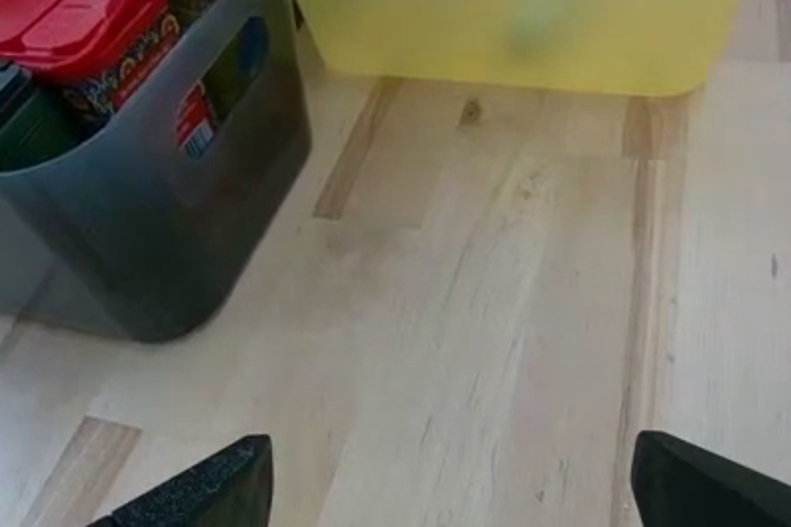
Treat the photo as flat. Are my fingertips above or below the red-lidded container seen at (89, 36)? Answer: below
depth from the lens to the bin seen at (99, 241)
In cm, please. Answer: 17.9 cm
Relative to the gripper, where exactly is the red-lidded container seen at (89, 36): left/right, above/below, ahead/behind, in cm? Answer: 9.3 cm to the left, 7.6 cm up and 9.3 cm forward
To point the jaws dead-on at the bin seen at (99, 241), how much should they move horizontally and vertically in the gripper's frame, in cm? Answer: 9.4 cm to the left and 2.3 cm up
